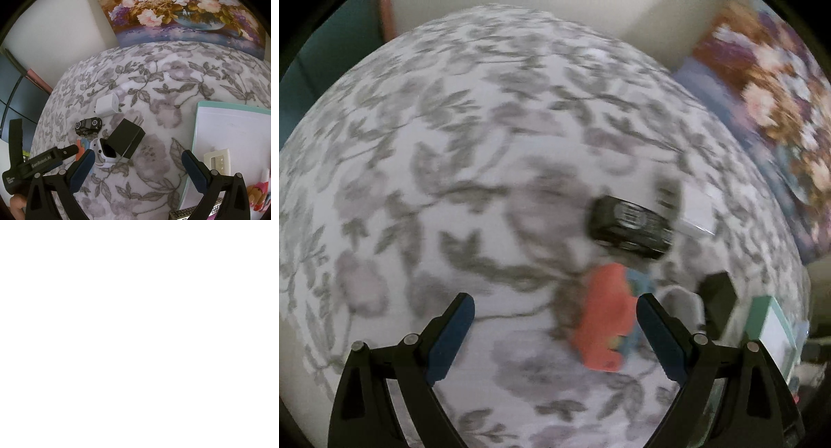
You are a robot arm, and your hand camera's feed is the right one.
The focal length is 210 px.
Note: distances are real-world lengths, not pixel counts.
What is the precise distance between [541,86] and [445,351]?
0.237m

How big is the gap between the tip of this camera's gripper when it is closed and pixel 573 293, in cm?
1.6

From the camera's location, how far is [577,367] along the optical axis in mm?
126

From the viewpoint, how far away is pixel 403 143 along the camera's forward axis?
140 millimetres

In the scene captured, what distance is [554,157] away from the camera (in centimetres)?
15.9

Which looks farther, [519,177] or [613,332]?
[519,177]

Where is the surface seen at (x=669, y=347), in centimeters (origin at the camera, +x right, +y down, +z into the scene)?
(4.9, 4.7, 7.0)

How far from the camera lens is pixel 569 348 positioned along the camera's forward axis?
12.9cm

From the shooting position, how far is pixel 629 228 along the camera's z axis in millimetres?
130

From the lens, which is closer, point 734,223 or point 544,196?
point 544,196

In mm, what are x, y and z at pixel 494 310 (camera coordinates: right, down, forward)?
(-38, 47, 126)

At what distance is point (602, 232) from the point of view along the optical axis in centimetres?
13.5

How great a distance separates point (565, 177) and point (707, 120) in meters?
0.294

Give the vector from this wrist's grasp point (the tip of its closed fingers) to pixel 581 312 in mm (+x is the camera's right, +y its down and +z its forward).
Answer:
(19, 17, 6)

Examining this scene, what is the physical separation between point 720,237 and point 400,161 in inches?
12.56

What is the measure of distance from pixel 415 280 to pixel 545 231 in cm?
9.8

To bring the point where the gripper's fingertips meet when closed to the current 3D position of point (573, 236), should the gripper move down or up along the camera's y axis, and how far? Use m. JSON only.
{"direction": "up", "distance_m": 0.034}

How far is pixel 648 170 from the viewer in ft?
0.552

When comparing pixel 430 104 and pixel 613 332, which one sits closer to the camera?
pixel 613 332

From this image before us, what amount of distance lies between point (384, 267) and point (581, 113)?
0.216 meters

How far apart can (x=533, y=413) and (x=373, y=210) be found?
196 millimetres

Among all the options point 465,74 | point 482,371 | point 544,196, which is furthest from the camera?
point 465,74

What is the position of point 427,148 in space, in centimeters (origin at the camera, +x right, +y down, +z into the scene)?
(-10.5, -7.3, 14.3)

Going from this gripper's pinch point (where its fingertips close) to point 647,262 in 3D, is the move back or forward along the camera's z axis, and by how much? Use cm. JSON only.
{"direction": "forward", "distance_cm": 2.4}

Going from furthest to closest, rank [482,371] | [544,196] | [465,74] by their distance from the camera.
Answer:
[465,74]
[544,196]
[482,371]

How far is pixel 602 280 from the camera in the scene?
12.6 cm

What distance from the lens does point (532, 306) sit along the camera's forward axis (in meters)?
0.131
